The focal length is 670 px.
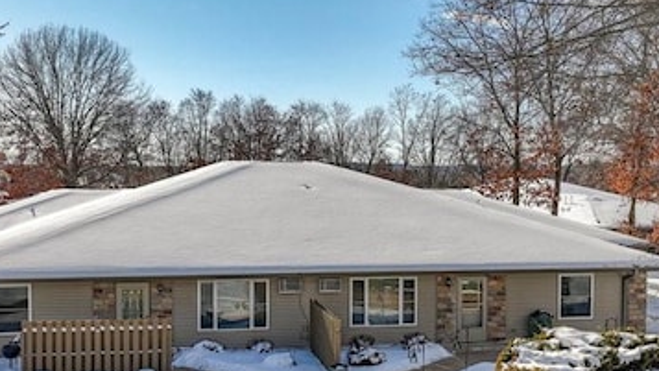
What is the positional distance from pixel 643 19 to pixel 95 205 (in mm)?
14410

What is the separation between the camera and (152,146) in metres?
55.6

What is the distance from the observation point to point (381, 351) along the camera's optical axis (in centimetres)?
1375

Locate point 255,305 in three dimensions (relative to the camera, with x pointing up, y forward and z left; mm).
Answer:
(-2631, 14553, 1623)

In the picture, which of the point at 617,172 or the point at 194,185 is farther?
the point at 617,172

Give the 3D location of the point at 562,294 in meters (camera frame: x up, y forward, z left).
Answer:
(-2.57, 15.93, -5.46)

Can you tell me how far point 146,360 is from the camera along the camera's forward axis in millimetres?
12319

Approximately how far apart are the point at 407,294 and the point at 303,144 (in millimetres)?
40798

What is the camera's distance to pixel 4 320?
13747 mm

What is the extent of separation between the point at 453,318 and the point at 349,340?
2.46 meters

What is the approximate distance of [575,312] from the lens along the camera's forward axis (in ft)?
52.4

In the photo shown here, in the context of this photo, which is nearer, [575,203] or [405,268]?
[405,268]

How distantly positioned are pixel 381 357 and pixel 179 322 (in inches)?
173

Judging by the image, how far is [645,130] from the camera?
974 inches

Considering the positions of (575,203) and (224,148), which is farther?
(224,148)

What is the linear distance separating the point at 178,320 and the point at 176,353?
90 centimetres

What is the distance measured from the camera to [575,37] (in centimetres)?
1169

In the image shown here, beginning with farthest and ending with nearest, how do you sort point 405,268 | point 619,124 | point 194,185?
point 619,124
point 194,185
point 405,268

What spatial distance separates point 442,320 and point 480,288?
46.2 inches

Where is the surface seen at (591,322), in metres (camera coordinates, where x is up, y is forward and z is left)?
(-3.24, 15.99, -6.17)

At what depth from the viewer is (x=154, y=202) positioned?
1724 cm

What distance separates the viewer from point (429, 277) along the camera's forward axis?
15117 millimetres

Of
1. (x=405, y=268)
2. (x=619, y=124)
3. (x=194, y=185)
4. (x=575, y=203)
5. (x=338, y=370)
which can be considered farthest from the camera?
(x=575, y=203)
